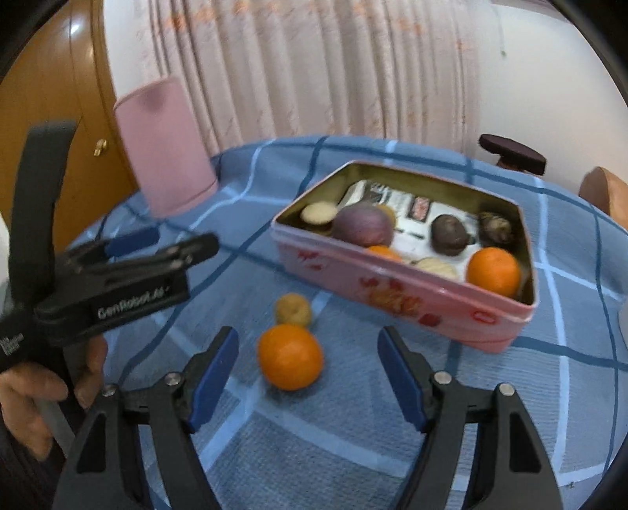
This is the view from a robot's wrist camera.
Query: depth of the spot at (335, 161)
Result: ~30.1 centimeters.
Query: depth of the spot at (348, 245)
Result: ~15.0 centimeters.
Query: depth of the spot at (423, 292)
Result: ~13.1 centimeters.
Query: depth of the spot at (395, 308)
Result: ~15.5 centimeters.
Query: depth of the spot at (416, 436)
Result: ~9.8 centimeters.
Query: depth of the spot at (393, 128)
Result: ~121.2 centimeters.
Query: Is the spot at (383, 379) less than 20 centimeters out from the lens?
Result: Yes.
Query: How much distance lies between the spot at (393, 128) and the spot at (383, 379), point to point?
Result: ~149.7 centimeters.
